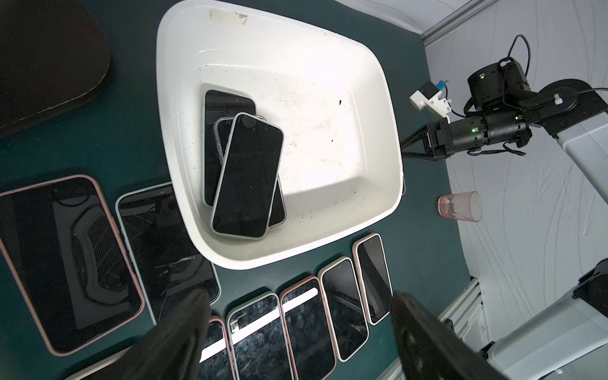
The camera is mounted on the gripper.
- viewer distance to the pink cup (millimetres): 534
- the top phone longest dimension (millimetres): 141
- spatial distance the cream-white storage box seen at (328,82) to the pink cup seen at (460,207) (millimetres): 440
